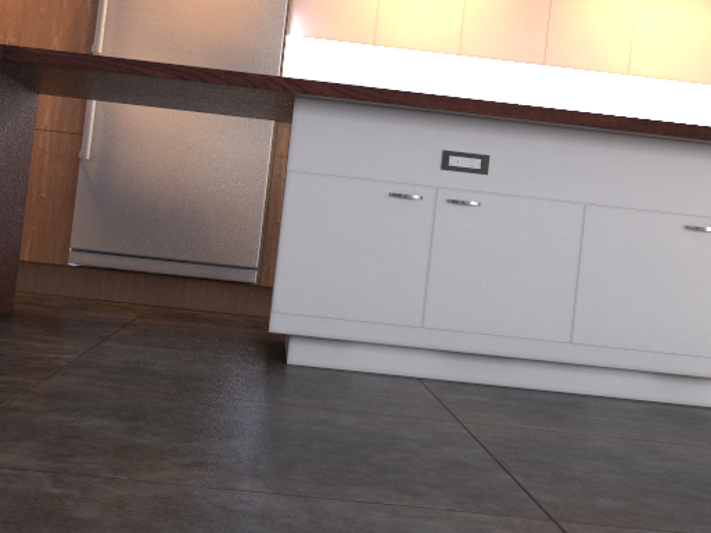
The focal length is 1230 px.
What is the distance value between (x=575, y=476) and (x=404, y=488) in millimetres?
498

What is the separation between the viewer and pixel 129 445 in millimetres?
2456

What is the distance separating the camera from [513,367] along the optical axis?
4.29m

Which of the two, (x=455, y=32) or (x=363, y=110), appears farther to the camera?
(x=455, y=32)

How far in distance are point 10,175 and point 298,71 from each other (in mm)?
2611

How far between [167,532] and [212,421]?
1.04m

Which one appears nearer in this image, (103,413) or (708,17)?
(103,413)

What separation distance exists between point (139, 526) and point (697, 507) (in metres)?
1.18

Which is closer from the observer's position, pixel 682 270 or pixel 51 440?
pixel 51 440

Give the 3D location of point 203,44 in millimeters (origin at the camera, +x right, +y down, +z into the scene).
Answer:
(-772, -1121, 6148)

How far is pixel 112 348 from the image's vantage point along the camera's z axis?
13.6 feet

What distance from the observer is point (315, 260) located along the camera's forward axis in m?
4.17

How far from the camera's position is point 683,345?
4269 millimetres

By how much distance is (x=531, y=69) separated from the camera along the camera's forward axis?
7120 mm

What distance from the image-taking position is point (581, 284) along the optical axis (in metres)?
4.24

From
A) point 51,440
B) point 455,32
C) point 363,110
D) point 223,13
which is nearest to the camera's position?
point 51,440

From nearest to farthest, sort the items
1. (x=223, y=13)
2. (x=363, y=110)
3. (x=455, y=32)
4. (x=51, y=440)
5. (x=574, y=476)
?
(x=51, y=440) → (x=574, y=476) → (x=363, y=110) → (x=223, y=13) → (x=455, y=32)

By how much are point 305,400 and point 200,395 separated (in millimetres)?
297

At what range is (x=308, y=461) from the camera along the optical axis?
8.17ft

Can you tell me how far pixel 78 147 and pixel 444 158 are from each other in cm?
264

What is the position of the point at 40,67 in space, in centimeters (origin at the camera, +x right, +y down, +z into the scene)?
(-105, -67, 408)

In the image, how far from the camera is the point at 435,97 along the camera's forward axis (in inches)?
160

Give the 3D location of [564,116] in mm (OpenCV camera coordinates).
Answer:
(702, -503, 4098)
